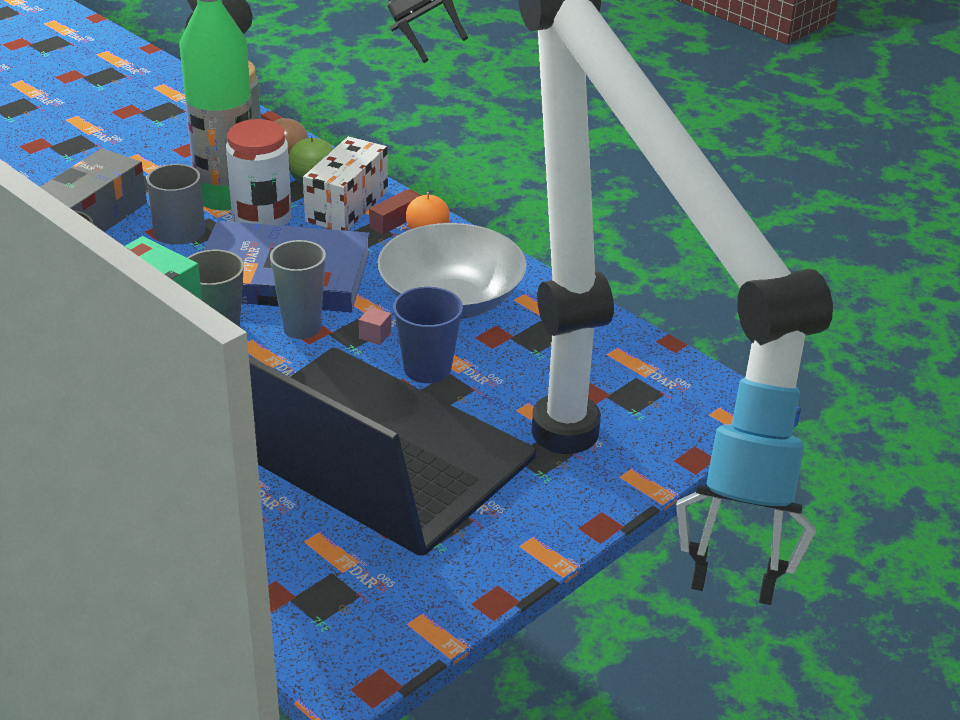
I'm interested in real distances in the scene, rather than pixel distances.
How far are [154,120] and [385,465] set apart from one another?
1036 mm

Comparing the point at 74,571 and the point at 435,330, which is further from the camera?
the point at 435,330

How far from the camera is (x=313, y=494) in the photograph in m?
1.62

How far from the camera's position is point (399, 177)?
11.861 feet

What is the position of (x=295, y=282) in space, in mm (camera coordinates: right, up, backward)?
(-220, 93, -1789)

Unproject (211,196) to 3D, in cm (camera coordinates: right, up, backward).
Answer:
(-37.2, 22.6, -207.4)

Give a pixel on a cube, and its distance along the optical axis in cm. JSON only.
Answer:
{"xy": [375, 326], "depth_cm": 183.0}

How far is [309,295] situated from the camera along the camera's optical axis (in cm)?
180.8

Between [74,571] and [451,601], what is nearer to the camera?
[74,571]

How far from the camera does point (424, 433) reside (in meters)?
1.69

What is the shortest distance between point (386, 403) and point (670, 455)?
0.33 m

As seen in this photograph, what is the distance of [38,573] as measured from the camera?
1493mm

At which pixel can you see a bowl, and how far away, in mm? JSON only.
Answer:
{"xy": [454, 264], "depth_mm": 1968}

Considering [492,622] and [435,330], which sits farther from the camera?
[435,330]

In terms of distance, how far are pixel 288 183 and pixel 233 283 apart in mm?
273

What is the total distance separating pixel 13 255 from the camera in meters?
1.20

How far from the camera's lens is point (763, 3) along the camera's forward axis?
4257 millimetres

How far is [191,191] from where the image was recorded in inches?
77.85

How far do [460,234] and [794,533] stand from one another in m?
1.02
